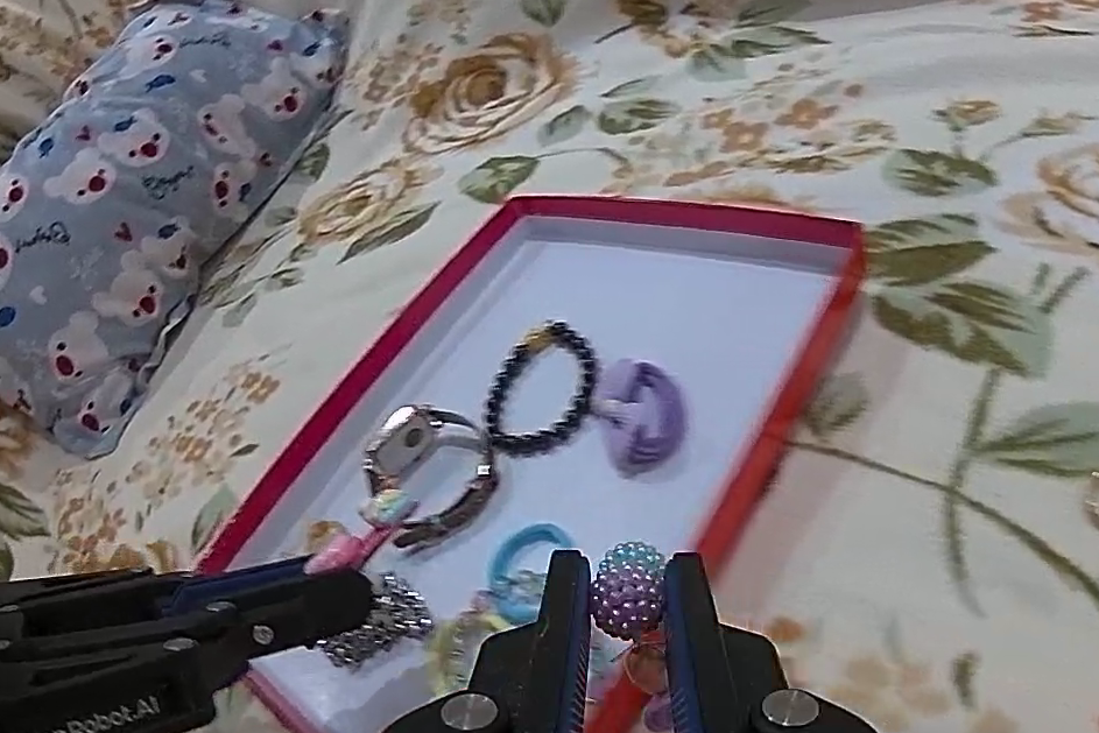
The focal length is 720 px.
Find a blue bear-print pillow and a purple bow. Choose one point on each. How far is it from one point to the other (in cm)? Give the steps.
Blue bear-print pillow: at (89, 241), depth: about 51.8 cm
Purple bow: at (639, 400), depth: about 29.0 cm
Gap across the image: about 51.0 cm
Depth gap = 51.8 - 29.0 = 22.8 cm
Total distance = sqrt(gap across the image^2 + depth gap^2) = sqrt(51.0^2 + 22.8^2) = 55.9 cm
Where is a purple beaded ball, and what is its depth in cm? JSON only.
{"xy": [626, 589], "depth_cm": 12.1}
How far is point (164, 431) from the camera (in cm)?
48.8
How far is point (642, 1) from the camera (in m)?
0.527
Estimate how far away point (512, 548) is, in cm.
27.0
